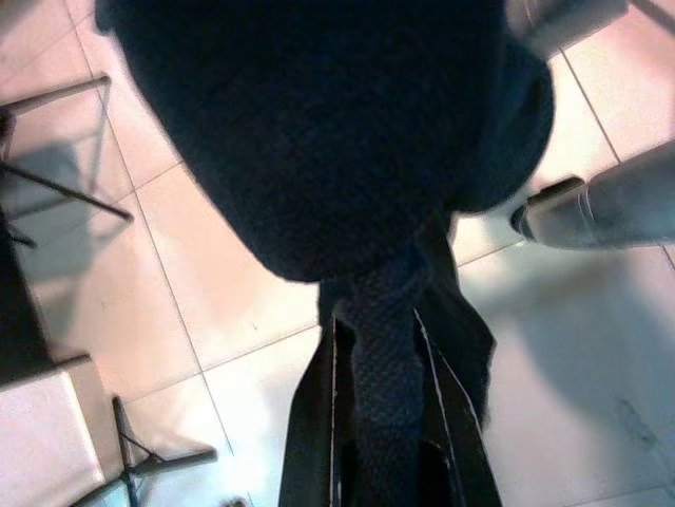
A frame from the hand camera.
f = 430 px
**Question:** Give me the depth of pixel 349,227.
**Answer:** 2.4 inches

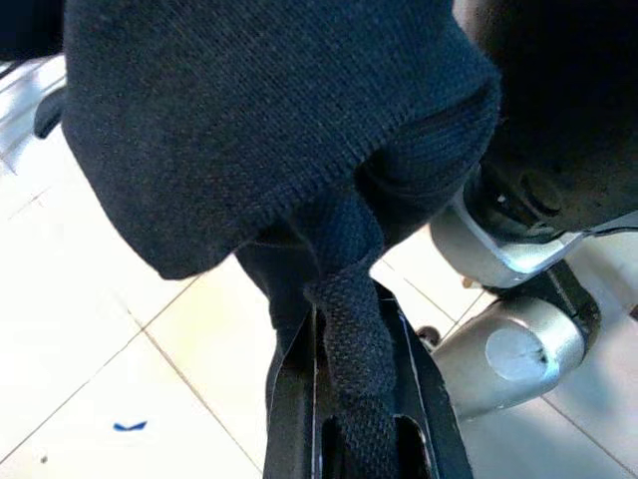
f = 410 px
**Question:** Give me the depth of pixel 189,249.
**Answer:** 3.1 inches

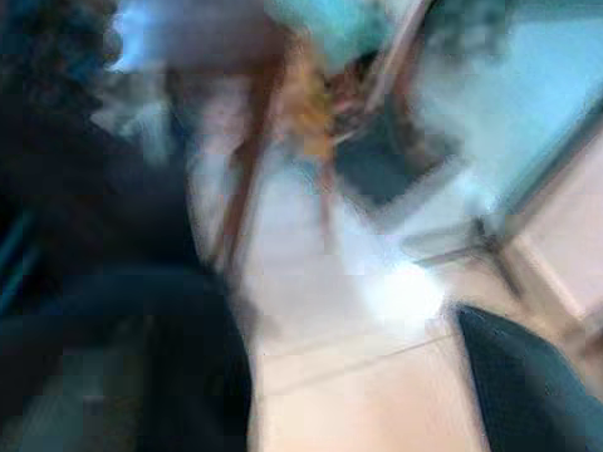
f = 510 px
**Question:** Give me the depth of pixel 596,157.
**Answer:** 45.8 inches

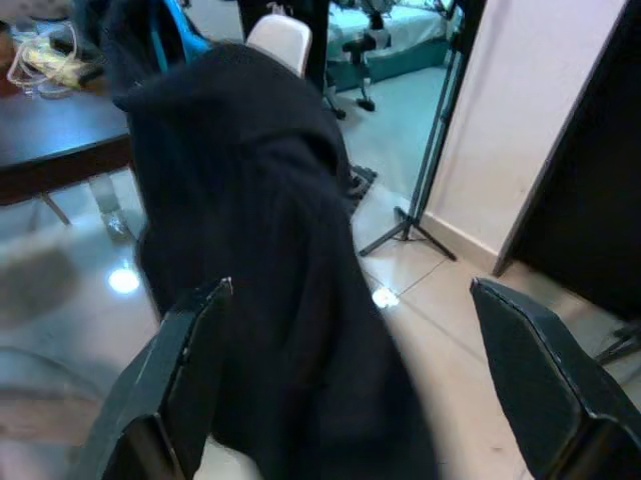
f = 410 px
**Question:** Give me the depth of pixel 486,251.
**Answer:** 49.7 inches

